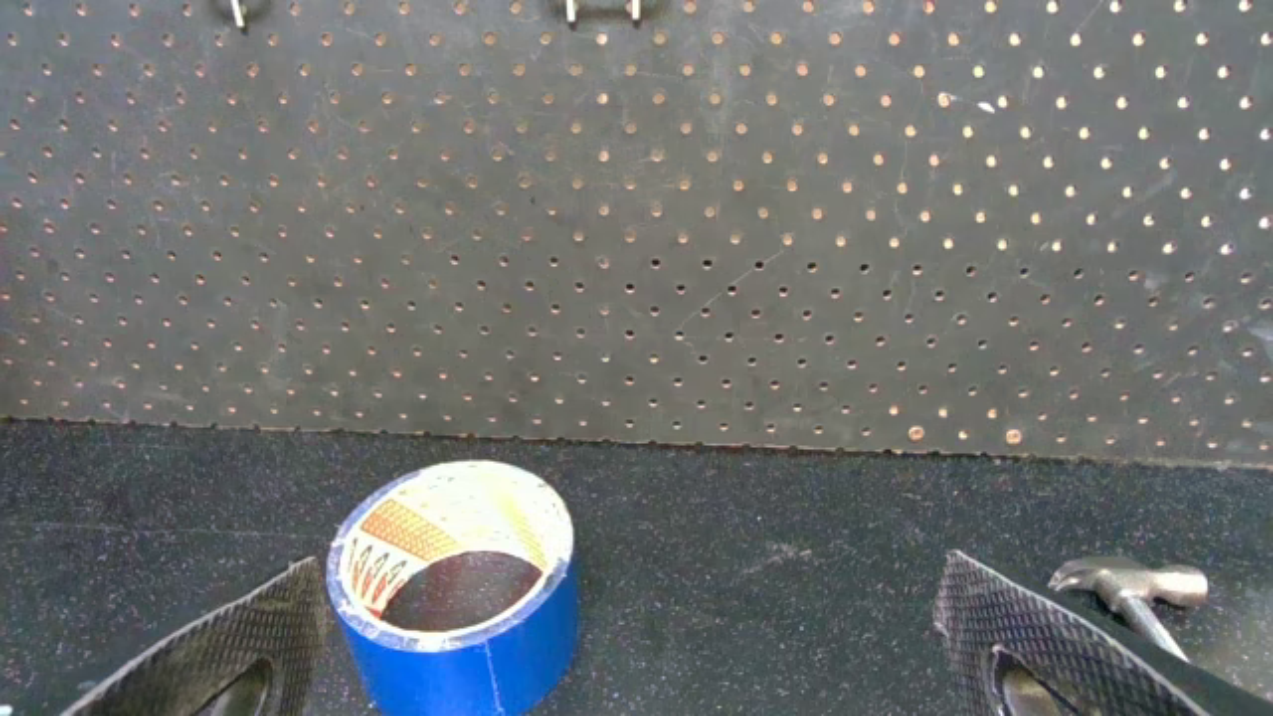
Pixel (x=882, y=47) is 200 mm above the table.
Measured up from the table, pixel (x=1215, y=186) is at 144 mm.
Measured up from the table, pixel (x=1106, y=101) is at 179 mm.
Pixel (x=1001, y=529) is 0 mm above the table.
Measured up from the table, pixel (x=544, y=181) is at 141 mm.
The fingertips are 151 mm off the table.
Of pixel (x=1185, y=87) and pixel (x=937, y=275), pixel (x=1185, y=87) is higher.
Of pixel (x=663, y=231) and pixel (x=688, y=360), pixel (x=688, y=360) is lower.
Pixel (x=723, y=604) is 0 mm above the table.
